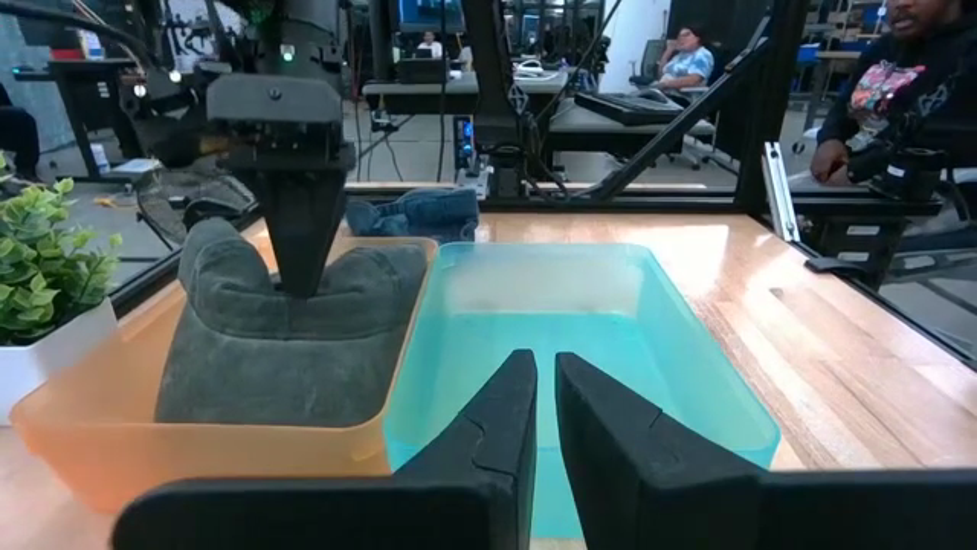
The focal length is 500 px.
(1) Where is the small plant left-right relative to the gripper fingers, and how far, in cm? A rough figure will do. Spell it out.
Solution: left by twenty-nine centimetres
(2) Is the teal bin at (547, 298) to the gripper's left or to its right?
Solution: right
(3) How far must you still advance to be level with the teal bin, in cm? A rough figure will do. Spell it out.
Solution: thirty-four centimetres
